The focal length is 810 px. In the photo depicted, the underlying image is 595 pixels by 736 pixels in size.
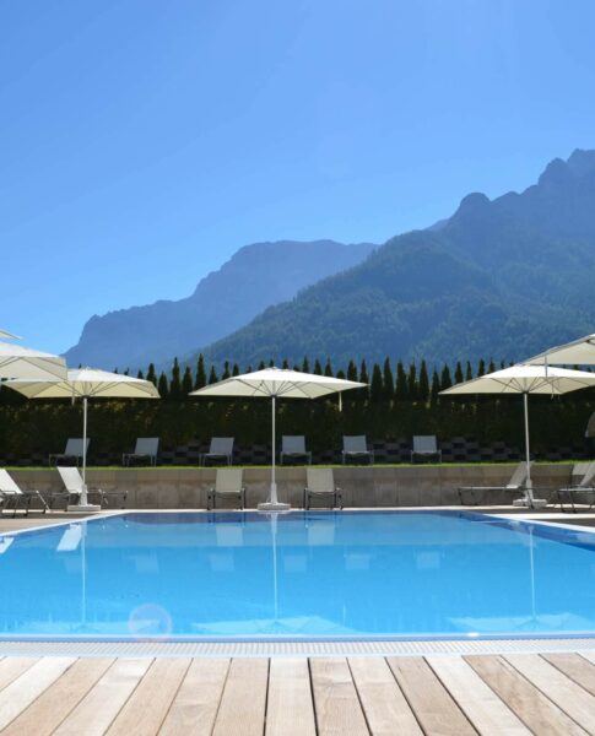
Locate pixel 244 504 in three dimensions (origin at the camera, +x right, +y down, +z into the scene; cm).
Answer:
(-100, 259, 1531)

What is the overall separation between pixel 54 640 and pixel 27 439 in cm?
1495

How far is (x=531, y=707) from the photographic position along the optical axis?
267 cm

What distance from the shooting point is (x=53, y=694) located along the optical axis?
2867 mm

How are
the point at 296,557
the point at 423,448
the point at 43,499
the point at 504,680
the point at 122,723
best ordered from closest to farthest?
1. the point at 122,723
2. the point at 504,680
3. the point at 296,557
4. the point at 43,499
5. the point at 423,448

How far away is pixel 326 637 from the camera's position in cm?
395

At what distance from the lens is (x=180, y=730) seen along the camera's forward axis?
248 centimetres

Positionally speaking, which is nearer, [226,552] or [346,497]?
[226,552]

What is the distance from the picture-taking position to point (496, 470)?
50.2 ft

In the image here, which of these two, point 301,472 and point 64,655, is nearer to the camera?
point 64,655

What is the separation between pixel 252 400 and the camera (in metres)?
18.2

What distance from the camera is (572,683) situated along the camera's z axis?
295cm

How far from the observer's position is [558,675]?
3.08m

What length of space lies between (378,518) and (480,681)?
10072mm

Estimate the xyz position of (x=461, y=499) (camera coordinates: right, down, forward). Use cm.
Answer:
(306, 245, 1502)

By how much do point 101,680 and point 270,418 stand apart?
14.9m

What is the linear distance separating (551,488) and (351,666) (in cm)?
1225

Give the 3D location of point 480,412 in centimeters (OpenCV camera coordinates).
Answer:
(408, 100, 1803)

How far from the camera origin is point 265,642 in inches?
150

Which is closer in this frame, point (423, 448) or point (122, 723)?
point (122, 723)

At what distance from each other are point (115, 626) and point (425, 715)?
2.66 meters

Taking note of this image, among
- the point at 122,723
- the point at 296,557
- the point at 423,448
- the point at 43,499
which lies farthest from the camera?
the point at 423,448

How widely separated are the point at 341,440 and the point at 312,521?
18.7 ft
